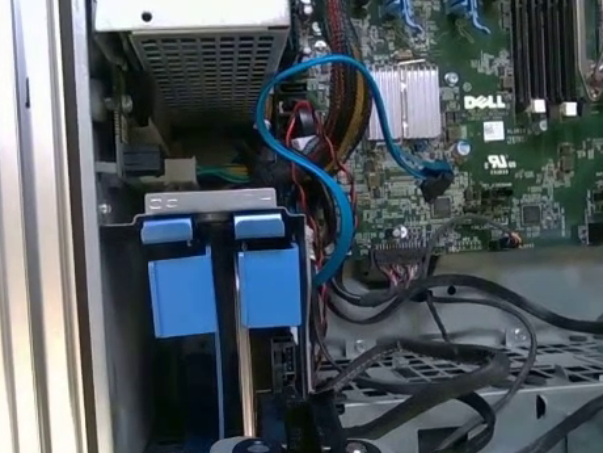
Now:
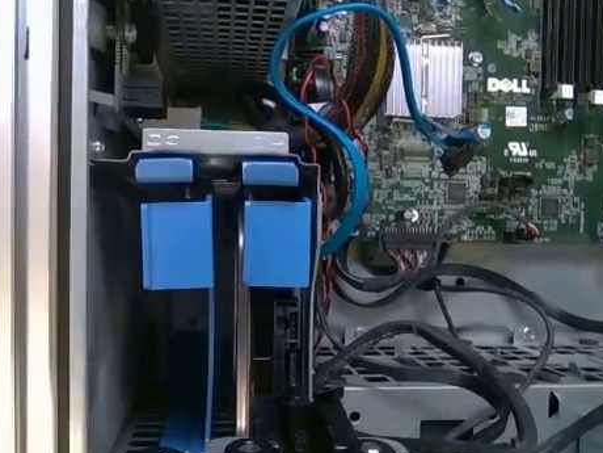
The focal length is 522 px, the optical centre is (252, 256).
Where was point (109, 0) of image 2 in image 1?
[106, 78]
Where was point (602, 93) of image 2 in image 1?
[572, 105]
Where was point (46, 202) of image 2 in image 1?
[55, 243]
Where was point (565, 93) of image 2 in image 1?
[537, 108]
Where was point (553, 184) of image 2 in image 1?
[533, 192]
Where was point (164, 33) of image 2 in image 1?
[157, 94]
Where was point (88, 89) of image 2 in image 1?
[94, 163]
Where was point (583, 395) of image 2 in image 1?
[568, 397]
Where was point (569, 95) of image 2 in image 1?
[541, 109]
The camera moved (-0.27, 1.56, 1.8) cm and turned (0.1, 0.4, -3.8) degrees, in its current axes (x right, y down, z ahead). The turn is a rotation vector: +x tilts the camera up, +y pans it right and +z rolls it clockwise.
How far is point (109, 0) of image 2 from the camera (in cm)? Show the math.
In image 1: (106, 78)
Lens distortion: small
With the camera's turn undone = (106, 78) rotated by (-0.1, -0.4, 3.8) degrees = (114, 69)
Shift in y = 69 - 0 = 69 px
Pixels from centre = 69 - 256 = -187 px
Depth = (focal length * move down - pixels from centre * move ahead) / shift = (522 * 1.56 - (-187) * 1.8) / 69 = (814.32 - (-336.6)) / 69 = 1150.92 / 69 = 16.7 cm
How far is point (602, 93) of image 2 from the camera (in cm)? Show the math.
In image 1: (572, 105)
Lens distortion: small
With the camera's turn undone = (572, 105) rotated by (-0.1, -0.4, 3.8) degrees = (576, 128)
Shift in y = 128 - 93 = 35 px
Pixels from centre = 128 - 256 = -128 px
Depth = (focal length * move down - pixels from centre * move ahead) / shift = (522 * 1.56 - (-128) * 1.8) / 35 = (814.32 - (-230.4)) / 35 = 1044.72 / 35 = 29.8 cm
